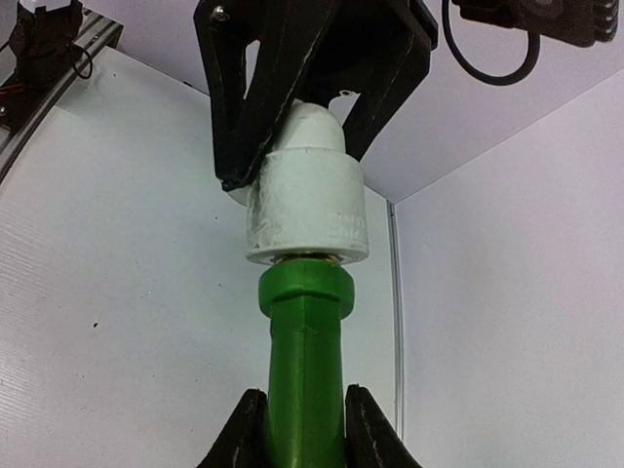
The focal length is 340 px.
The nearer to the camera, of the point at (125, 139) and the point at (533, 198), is the point at (125, 139).
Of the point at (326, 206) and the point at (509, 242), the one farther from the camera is the point at (509, 242).
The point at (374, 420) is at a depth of 7.3 cm.
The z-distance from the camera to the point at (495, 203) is 60.9 cm.
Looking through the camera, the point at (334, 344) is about 8.4 cm away.
